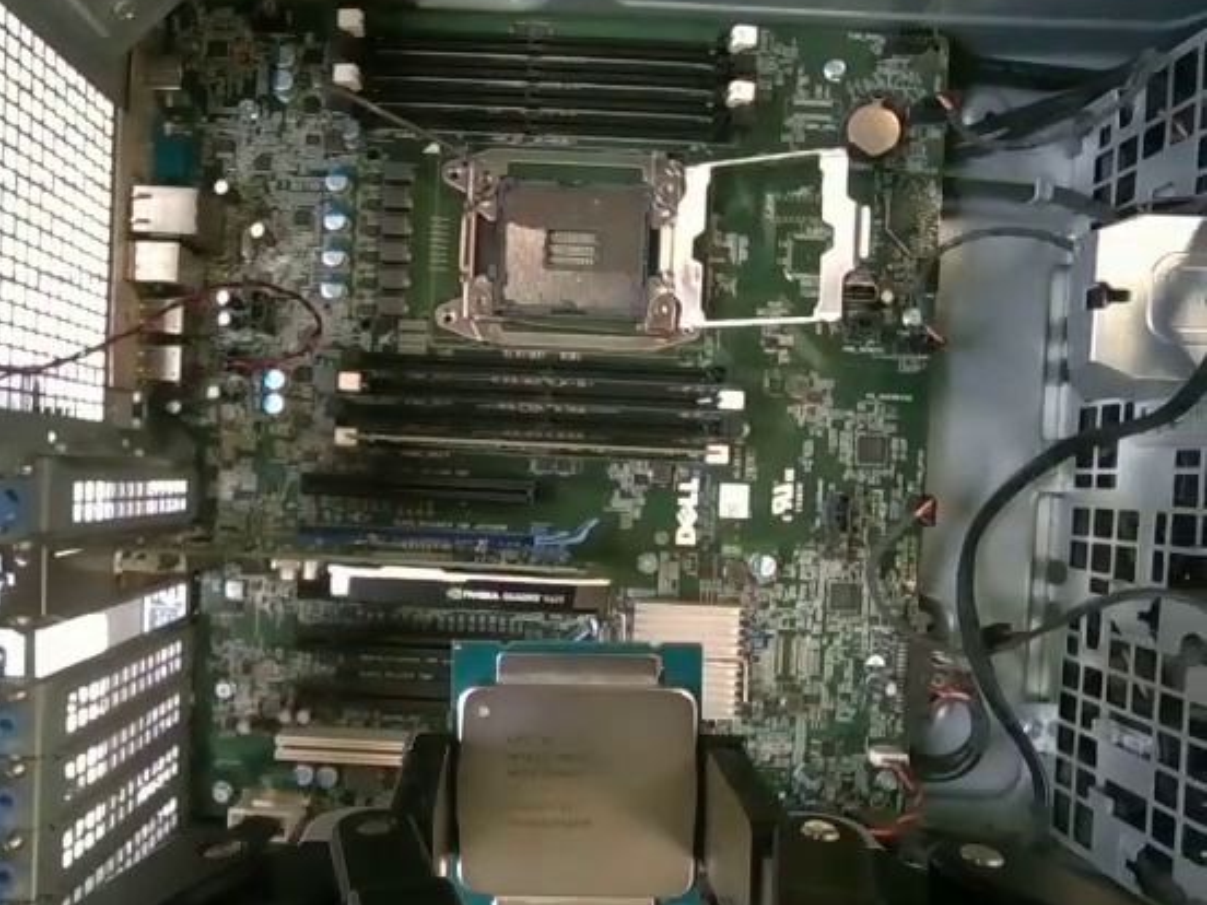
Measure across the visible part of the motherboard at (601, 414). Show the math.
True size ≈ 29.0 cm
Edge pixels: (189, 414), (926, 414)
Size in the image = 926 - 189 = 737 px
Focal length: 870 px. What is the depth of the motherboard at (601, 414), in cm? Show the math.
Distance = focal length · true size / size in the image = 870 · 29.0 / 737 = 34.2 cm
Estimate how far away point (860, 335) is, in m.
0.338
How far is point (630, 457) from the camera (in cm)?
33.9
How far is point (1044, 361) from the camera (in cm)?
35.4
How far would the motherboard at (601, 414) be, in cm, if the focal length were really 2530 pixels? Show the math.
Distance = focal length · true size / size in the image = 2530 · 29.0 / 737 = 99.6 cm
